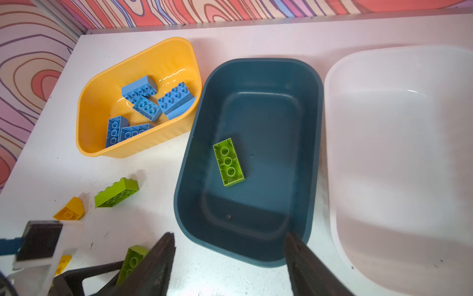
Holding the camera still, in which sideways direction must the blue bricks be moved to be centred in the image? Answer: right
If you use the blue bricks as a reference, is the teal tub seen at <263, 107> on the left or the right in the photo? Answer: right
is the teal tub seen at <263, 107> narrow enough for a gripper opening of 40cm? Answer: Yes.
